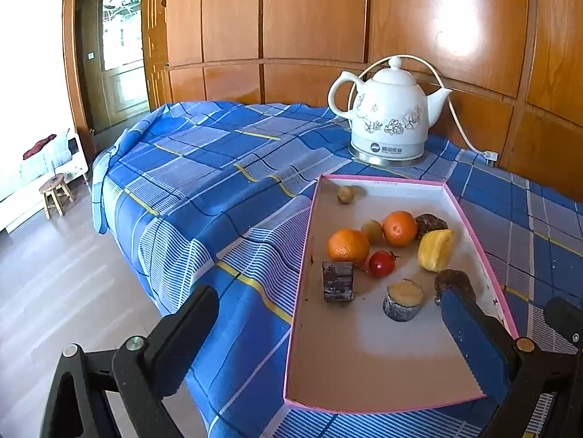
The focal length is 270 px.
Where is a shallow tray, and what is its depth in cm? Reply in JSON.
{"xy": [352, 360], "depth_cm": 18.8}
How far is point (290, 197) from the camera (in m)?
0.384
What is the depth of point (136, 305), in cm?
74.8
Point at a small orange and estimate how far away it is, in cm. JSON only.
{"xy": [400, 227], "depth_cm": 28.3}
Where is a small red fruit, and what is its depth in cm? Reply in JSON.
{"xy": [383, 262], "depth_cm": 25.1}
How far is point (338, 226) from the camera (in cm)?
32.8
